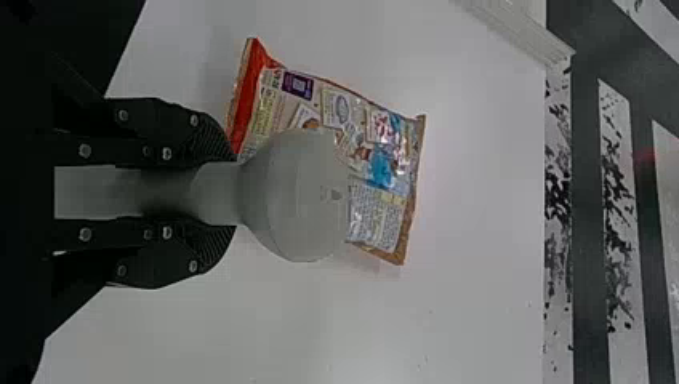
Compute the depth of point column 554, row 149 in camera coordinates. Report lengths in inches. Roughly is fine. Approximately 77 in.
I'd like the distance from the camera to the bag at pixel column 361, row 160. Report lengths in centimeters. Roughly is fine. It's roughly 35 cm from the lens.
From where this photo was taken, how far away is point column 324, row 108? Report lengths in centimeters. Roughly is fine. Around 33 cm.
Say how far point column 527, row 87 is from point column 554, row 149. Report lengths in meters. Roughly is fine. 1.60 m or so.
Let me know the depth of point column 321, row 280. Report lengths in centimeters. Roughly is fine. It's 36 cm away.
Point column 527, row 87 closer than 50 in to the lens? Yes
